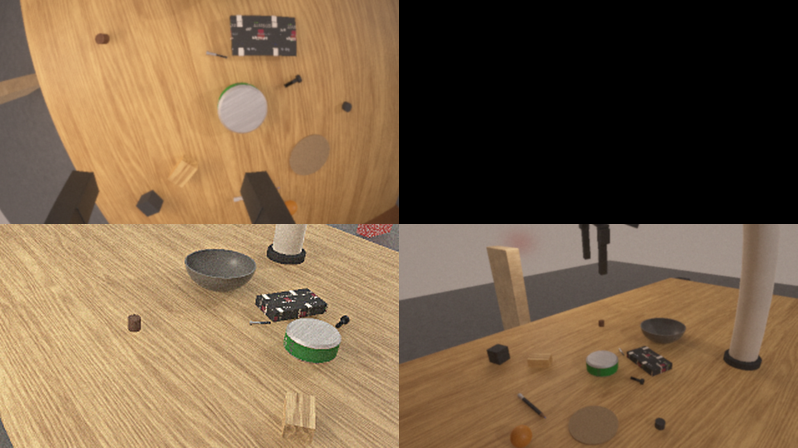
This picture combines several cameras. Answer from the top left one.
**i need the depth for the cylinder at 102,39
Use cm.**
33.2

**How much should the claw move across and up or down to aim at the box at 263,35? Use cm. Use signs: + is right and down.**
15.0, -8.2

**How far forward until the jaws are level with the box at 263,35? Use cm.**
22.0

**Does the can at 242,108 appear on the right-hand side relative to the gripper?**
yes

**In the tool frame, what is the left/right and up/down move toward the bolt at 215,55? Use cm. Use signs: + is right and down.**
7.8, -4.3

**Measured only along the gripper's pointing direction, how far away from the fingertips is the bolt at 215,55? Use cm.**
24.6

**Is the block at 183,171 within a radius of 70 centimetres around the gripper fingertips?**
yes

